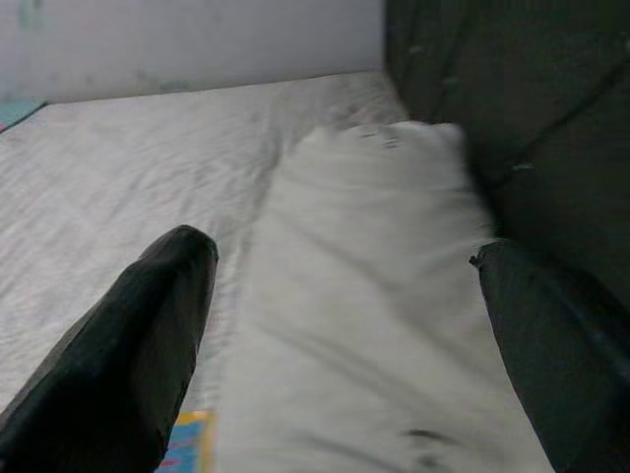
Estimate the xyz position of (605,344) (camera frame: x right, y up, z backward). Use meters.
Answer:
(0.044, -0.017, -0.062)

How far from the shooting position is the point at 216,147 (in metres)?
1.004

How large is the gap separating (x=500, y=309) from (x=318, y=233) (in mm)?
352

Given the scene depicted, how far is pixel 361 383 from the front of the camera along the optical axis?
0.310m

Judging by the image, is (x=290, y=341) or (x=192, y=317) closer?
(x=192, y=317)

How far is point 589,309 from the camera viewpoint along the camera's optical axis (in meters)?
0.067

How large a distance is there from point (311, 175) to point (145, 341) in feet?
1.645

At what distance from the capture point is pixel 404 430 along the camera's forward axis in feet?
0.942

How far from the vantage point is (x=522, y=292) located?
82 mm

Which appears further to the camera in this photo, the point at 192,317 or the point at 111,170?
the point at 111,170

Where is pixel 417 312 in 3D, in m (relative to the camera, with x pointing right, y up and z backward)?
(0.084, -0.067, -0.334)

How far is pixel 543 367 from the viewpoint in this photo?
0.076m

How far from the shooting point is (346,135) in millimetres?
645

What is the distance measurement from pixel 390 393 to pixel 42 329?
1.765ft

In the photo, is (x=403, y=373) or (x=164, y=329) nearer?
(x=164, y=329)

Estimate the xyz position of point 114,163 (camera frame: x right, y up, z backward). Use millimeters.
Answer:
(-507, 173, -990)

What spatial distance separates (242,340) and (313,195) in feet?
0.654

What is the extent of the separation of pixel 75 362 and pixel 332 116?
3.508 feet

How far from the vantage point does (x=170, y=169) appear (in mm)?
935

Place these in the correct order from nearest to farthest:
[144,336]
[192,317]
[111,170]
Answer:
[144,336] → [192,317] → [111,170]

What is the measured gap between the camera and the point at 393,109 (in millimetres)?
1054

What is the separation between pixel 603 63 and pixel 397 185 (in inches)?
8.71

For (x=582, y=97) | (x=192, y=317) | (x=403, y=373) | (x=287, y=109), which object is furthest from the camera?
(x=287, y=109)
